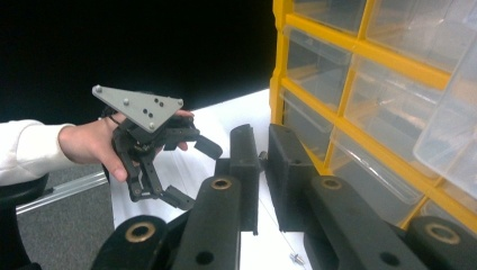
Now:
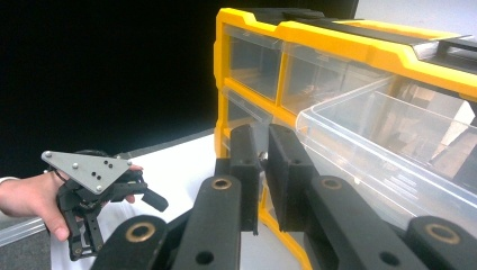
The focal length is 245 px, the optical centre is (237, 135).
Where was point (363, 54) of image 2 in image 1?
out of view
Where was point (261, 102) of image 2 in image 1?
[336, 38]
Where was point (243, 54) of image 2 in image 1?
out of view
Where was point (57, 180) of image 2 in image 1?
[111, 124]
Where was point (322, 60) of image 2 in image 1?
out of view
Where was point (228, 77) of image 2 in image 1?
[292, 12]
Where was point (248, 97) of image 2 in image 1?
[317, 34]
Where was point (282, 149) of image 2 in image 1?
on the gripper
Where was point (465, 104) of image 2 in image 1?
out of view
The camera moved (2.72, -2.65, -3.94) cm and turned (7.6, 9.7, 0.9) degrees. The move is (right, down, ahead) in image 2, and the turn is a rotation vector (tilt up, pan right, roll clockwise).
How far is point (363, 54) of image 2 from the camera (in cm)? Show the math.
In image 1: out of view, so can't triangulate
Estimated depth ≈ 19.3 cm
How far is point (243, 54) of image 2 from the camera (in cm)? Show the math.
In image 1: out of view, so can't triangulate
Estimated depth ≈ 34.7 cm
